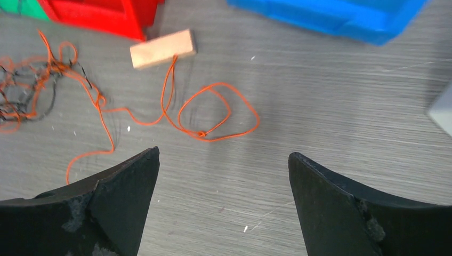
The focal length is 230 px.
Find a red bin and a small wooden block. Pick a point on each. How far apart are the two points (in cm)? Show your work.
Red bin: at (118, 17), depth: about 23.6 cm
Small wooden block: at (154, 52), depth: about 26.2 cm
Offset across the image: about 4.0 cm
Depth offset = 26.2 - 23.6 = 2.6 cm
Straight-line distance = sqrt(offset across the image^2 + depth offset^2) = sqrt(4.0^2 + 2.6^2) = 4.8 cm
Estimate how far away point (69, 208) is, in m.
0.07
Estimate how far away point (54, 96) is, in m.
0.31
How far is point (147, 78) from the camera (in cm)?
28.2
